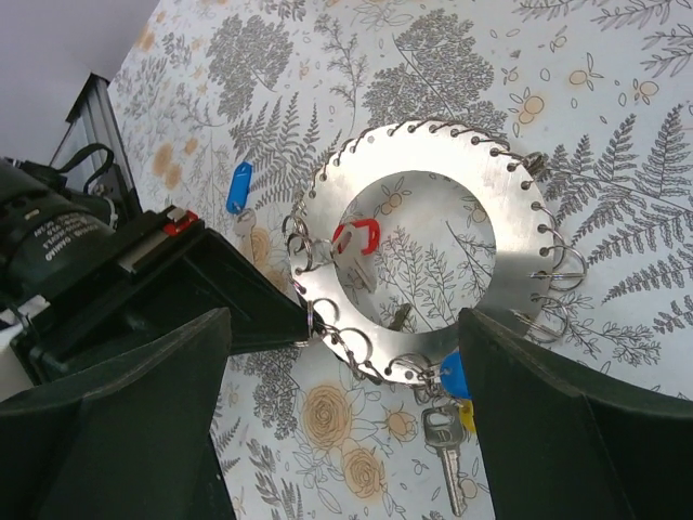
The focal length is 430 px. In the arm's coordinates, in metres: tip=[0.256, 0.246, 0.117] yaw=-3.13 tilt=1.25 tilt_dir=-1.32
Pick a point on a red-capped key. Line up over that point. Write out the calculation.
Red-capped key: pixel (355, 238)
Where the gripper would land: (451, 344)
Offset right in the picture ≈ -0.058 m
Offset up in the picture ≈ 0.070 m
Picture right, in the arm's axes = (cos(yaw), sin(yaw)) = (cos(-3.13), sin(-3.13)) = (-1.000, -0.012)
Picture up, in the arm's axes = (-sin(yaw), cos(yaw)) = (0.012, -1.000)
Move = offset right × picture right + offset up × picture up = -0.058 × (-1.000, -0.012) + 0.070 × (0.012, -1.000) = (0.059, -0.069) m
Goal = tip + move = (0.256, 0.246) + (0.059, -0.069) = (0.315, 0.177) m
Length of the move = √(0.059² + (-0.069)²) = 0.091 m
Lined up before moving (within 0.02 m)? 0.091 ≥ 0.02, so no
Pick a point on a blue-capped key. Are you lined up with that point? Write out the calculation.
Blue-capped key: pixel (237, 186)
Where the gripper would land: (451, 344)
Offset right in the picture ≈ -0.190 m
Offset up in the picture ≈ 0.150 m
Picture right, in the arm's axes = (cos(yaw), sin(yaw)) = (cos(-3.13), sin(-3.13)) = (-1.000, -0.012)
Picture up, in the arm's axes = (-sin(yaw), cos(yaw)) = (0.012, -1.000)
Move = offset right × picture right + offset up × picture up = -0.190 × (-1.000, -0.012) + 0.150 × (0.012, -1.000) = (0.192, -0.148) m
Goal = tip + move = (0.256, 0.246) + (0.192, -0.148) = (0.448, 0.098) m
Length of the move = √(0.192² + (-0.148)²) = 0.242 m
Lined up (within 0.02 m)? 0.242 ≥ 0.02, so no
